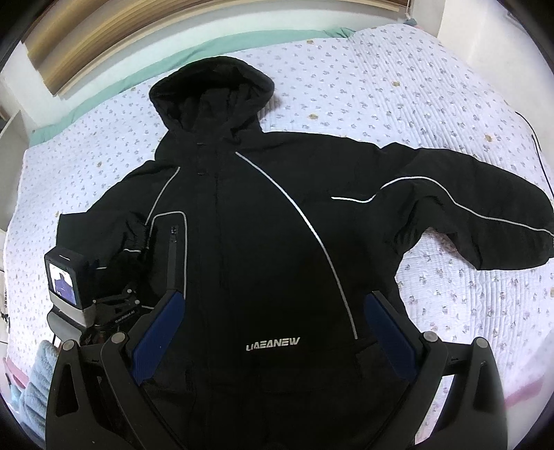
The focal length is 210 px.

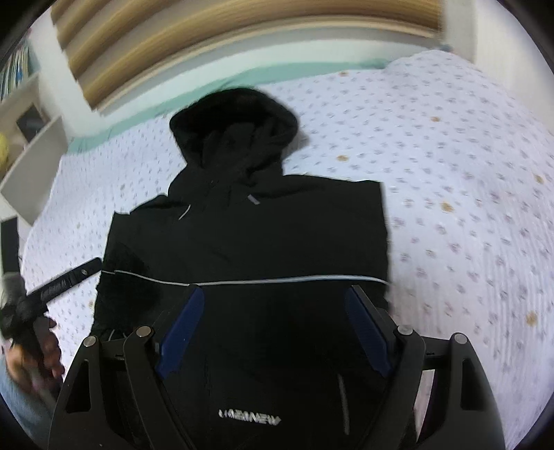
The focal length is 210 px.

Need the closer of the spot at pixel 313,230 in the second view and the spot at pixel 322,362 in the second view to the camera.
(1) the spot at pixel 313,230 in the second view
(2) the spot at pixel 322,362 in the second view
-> 2
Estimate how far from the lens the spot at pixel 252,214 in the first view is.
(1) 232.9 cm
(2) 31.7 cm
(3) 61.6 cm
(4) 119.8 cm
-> 2
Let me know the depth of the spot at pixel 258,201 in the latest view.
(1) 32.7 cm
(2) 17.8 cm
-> 1
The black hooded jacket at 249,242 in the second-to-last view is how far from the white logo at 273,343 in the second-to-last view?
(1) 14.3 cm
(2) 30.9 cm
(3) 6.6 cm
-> 1
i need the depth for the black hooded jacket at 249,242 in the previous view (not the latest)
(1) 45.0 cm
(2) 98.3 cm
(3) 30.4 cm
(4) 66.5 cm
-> 3
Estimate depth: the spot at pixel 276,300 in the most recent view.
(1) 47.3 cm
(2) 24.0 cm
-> 2
